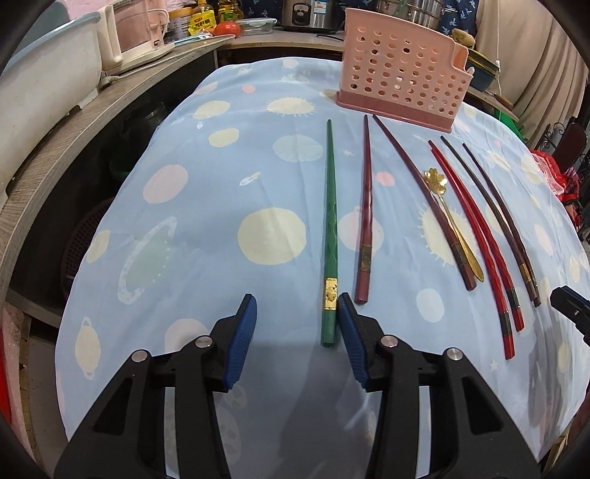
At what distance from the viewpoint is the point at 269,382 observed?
102mm

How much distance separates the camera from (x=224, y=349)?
7.6 cm

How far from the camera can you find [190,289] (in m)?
0.13

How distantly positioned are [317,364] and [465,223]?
0.18 m

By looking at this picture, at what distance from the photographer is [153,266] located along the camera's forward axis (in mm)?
134

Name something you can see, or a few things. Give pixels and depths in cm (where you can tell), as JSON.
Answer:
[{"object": "gold band", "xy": [330, 294]}, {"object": "flower-shaped bowl", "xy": [436, 182], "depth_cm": 18.8}, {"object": "pink perforated plastic utensil holder", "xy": [402, 77], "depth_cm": 21.3}]

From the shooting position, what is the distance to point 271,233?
6.12 inches

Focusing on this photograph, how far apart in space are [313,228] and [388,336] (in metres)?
0.10

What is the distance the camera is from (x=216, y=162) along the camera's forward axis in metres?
0.20

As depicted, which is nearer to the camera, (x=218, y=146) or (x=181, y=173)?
(x=181, y=173)

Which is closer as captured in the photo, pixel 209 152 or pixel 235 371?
pixel 235 371

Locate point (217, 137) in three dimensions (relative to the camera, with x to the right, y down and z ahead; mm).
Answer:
(-85, -111, 219)

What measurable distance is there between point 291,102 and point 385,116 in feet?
0.43

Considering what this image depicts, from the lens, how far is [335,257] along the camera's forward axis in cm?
14.4

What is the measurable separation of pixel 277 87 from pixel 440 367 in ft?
1.25

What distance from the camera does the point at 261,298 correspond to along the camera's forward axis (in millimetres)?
130

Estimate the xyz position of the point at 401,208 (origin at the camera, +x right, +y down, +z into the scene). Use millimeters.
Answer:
(87, -26, 172)

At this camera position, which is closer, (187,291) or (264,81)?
(187,291)
